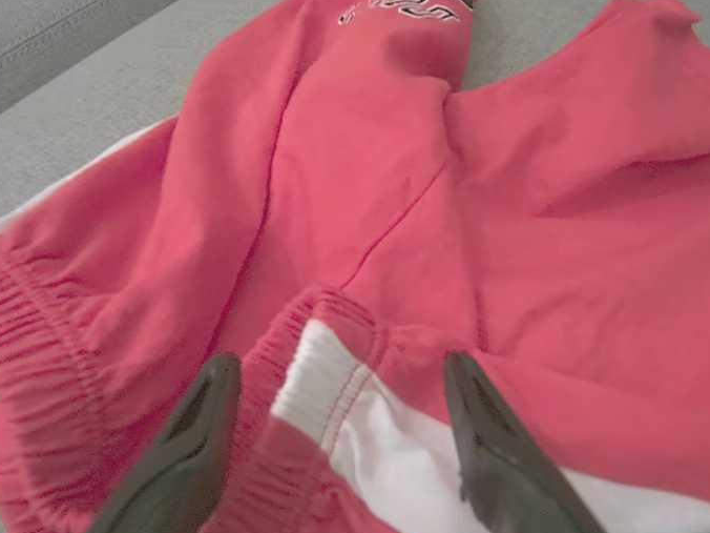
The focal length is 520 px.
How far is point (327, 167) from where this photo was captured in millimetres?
154

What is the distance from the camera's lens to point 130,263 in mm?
135

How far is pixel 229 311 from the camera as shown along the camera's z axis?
0.140 metres

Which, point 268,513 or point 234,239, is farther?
point 234,239

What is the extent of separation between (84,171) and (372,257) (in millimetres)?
85

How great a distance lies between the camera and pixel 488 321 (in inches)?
5.53

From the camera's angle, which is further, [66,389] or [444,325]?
[444,325]

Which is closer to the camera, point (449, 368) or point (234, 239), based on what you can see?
point (449, 368)

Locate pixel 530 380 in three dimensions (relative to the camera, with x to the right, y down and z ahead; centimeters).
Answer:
(4.2, 2.7, 12.1)

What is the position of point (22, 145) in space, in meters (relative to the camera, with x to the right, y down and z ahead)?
(-0.152, -0.055, 0.235)

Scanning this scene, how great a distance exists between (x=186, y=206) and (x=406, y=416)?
81 millimetres

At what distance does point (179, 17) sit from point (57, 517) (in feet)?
0.984

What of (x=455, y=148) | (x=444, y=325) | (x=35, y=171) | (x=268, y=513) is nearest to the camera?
(x=268, y=513)

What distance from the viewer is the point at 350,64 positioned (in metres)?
0.174

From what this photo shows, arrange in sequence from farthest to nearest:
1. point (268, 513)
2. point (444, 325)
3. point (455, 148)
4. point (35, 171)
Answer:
point (35, 171), point (455, 148), point (444, 325), point (268, 513)

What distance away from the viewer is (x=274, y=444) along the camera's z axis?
0.102 m

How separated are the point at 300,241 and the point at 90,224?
0.057 m

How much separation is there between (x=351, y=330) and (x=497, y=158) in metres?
0.090

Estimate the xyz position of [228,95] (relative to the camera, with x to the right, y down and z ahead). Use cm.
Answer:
(-4.3, -5.8, 18.2)

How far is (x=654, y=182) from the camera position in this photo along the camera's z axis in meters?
0.181

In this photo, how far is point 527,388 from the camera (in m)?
0.119

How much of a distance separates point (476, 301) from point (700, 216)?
89 mm

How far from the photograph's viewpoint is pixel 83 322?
112mm
